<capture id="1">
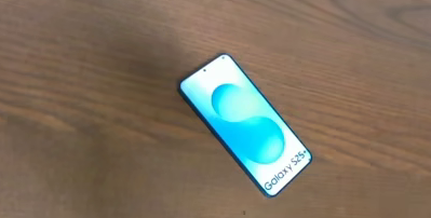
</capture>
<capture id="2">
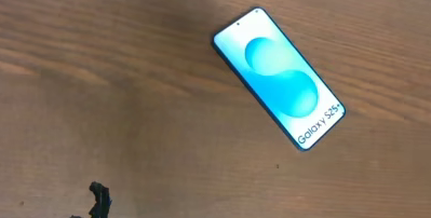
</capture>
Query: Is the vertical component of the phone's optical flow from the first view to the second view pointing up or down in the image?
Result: up
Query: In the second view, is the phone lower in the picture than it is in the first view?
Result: no
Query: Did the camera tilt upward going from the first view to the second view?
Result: no
